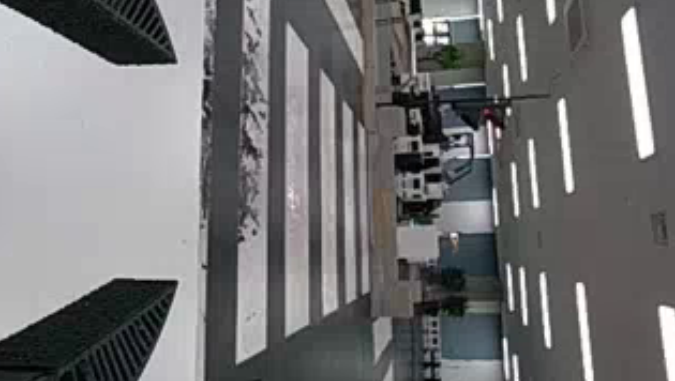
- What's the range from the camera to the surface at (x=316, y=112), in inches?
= 161.7
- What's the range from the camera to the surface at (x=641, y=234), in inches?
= 154.9
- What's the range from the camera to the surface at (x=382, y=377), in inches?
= 283.0
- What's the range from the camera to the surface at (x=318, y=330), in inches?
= 152.9
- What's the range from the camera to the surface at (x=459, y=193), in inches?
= 571.7
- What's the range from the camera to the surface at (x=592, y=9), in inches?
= 188.2
